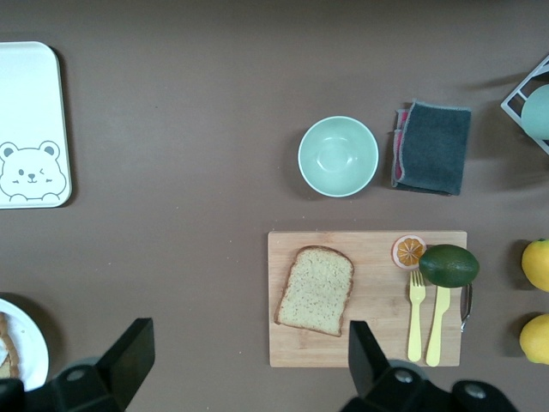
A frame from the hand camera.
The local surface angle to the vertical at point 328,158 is 83 degrees.
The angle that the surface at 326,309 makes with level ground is 10 degrees.
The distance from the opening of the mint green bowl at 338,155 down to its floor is 42mm.
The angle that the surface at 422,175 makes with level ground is 13 degrees.
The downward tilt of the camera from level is 84 degrees.
